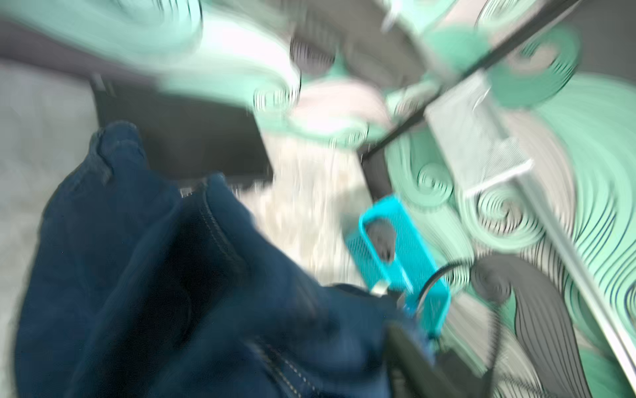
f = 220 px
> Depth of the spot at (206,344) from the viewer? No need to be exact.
7 cm.
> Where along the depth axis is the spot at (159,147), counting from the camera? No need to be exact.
41 cm.
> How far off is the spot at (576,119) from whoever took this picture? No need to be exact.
52 cm.
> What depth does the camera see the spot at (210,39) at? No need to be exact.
42 cm.
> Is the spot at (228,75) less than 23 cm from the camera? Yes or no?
No.
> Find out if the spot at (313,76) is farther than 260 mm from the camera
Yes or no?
Yes.
